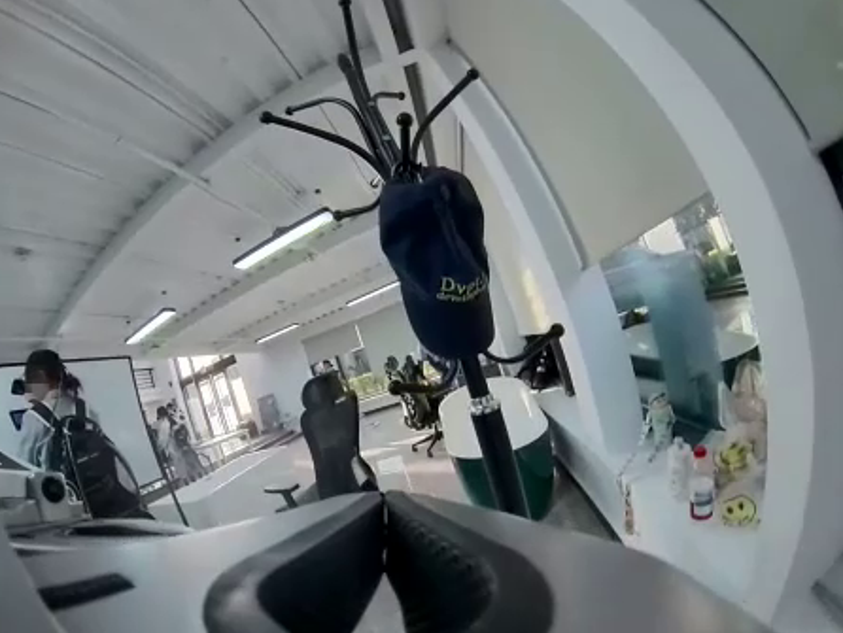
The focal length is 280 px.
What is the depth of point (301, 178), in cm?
236.1
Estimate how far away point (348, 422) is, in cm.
167.0
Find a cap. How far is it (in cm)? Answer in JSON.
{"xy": [431, 222], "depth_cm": 30.7}
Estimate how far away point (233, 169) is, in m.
1.908
